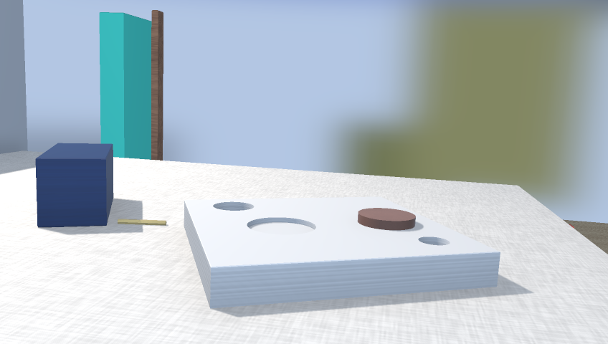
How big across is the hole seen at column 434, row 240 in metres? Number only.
0.021
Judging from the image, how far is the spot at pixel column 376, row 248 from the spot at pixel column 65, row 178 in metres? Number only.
0.269
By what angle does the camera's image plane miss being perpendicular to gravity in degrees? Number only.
82
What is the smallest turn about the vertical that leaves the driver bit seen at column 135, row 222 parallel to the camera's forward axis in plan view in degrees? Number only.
88
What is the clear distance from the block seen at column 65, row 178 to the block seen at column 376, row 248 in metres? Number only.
0.065
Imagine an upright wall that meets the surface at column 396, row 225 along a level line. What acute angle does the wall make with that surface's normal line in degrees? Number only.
90
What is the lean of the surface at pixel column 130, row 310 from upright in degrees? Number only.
90
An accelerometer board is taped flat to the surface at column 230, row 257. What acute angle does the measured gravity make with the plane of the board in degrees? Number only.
90
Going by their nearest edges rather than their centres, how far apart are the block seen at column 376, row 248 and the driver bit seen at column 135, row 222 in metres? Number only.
0.016
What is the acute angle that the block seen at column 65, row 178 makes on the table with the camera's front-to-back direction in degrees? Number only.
17
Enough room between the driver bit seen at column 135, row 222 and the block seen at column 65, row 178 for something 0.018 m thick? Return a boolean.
false
